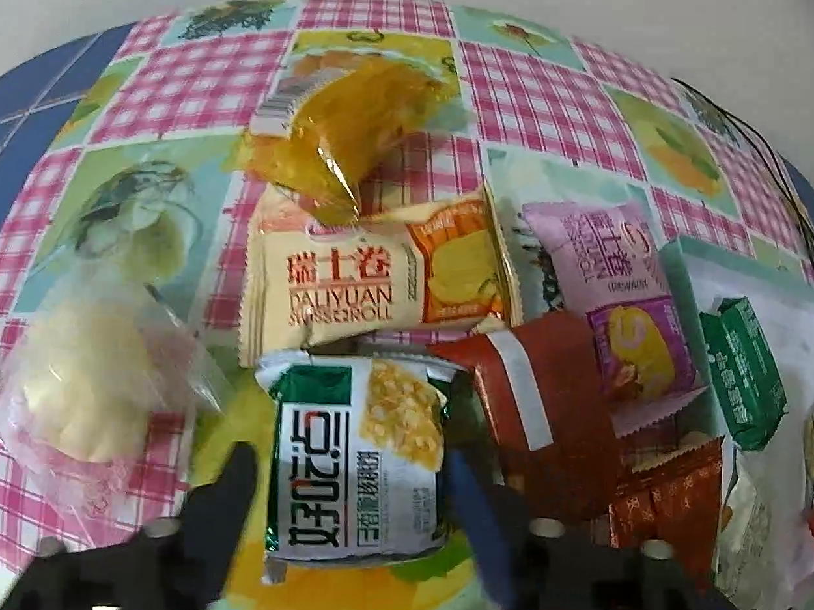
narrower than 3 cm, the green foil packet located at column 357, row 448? No.
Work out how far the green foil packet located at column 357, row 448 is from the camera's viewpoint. 4.5 in.
